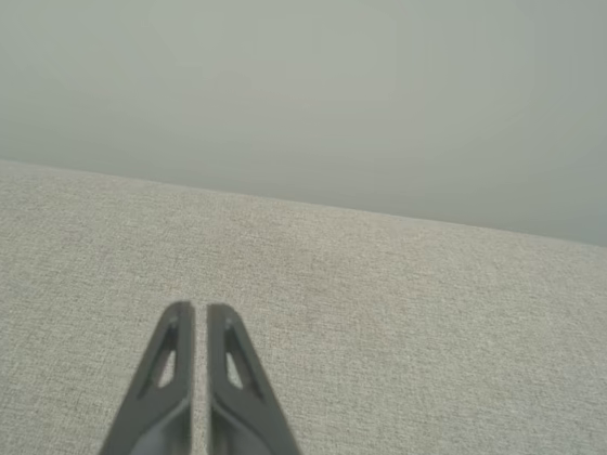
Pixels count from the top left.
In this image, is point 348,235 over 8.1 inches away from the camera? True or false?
True

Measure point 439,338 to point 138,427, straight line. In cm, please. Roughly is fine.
29 centimetres

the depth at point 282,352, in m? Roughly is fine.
0.30 metres

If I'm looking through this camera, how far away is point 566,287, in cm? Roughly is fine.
42 centimetres

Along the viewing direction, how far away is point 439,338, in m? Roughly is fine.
0.34 metres

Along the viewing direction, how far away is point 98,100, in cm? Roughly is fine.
62 centimetres

